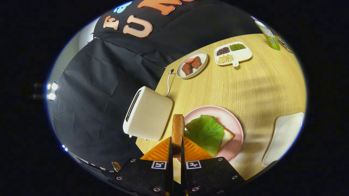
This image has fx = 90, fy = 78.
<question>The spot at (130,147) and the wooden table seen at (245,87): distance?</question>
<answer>45.7 inches</answer>
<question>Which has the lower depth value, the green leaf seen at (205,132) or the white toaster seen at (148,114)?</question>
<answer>the green leaf</answer>
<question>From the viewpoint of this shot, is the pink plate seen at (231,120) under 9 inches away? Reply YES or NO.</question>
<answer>YES</answer>
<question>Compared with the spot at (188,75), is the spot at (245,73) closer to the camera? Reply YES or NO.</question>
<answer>YES</answer>
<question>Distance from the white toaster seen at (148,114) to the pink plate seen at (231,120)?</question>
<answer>10.7 inches</answer>
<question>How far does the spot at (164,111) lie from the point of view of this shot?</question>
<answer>14.2 inches</answer>
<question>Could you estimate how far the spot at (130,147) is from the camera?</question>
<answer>31.9 inches</answer>
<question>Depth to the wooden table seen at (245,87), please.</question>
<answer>7.6 inches</answer>
